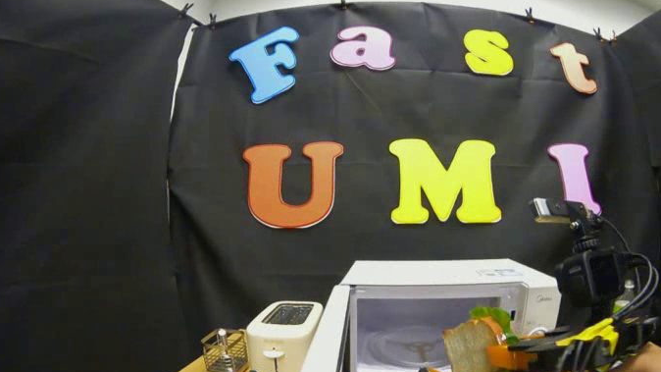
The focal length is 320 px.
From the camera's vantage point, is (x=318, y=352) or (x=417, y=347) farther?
(x=417, y=347)

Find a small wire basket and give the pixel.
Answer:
(224, 351)

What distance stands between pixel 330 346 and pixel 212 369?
0.44 m

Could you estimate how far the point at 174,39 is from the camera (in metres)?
0.95

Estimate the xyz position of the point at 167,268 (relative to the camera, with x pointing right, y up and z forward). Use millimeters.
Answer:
(-516, -268, 856)

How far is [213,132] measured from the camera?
98.5 cm

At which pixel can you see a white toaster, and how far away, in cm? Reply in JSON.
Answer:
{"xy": [279, 340], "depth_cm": 45.0}

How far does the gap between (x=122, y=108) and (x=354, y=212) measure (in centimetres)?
80.3

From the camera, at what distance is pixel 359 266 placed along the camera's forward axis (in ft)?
2.29

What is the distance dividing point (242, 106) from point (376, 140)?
0.46 m

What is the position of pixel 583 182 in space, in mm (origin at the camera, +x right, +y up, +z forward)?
(812, 61, 784)

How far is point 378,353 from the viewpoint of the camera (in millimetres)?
536

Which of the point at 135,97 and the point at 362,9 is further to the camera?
the point at 362,9

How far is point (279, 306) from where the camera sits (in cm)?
60.7

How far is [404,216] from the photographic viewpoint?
34.86 inches

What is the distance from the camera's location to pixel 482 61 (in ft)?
3.07

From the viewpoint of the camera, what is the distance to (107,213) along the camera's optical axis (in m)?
0.71

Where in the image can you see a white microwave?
(453,277)

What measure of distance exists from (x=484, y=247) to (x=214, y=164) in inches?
34.76

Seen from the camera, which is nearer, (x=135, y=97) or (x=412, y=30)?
(x=135, y=97)
